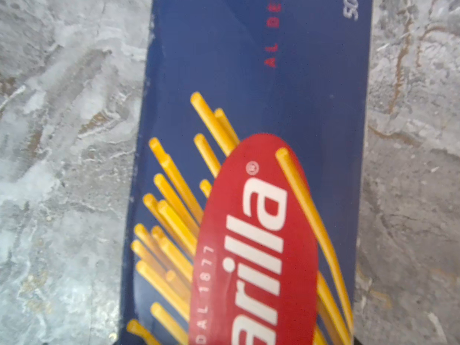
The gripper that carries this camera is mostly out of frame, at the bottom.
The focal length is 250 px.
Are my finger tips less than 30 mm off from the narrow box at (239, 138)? no
